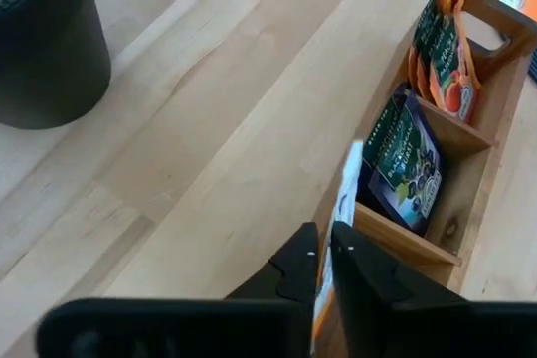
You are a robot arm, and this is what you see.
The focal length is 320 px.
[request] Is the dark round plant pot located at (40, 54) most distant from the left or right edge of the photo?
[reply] right
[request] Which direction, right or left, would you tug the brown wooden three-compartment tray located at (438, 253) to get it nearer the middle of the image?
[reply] left
